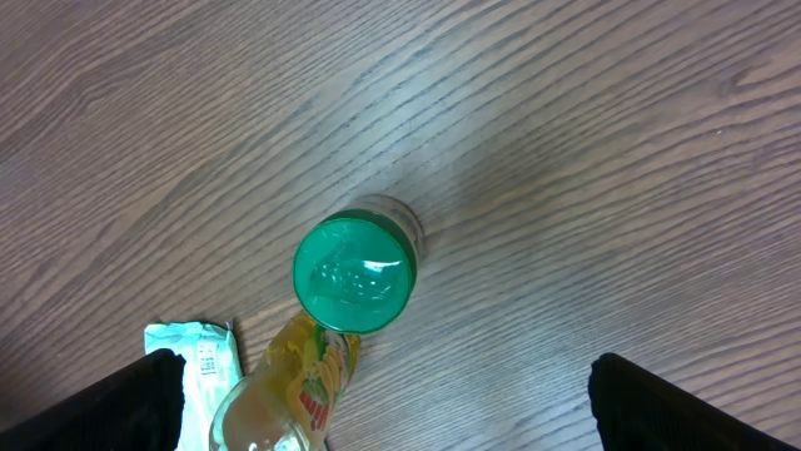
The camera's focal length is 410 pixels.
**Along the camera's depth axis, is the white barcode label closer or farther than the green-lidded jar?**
Farther.

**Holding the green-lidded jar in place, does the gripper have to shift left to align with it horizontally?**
Yep.

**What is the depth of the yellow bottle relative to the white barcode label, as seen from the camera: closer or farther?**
Closer.

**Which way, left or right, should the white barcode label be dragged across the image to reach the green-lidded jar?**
Right.

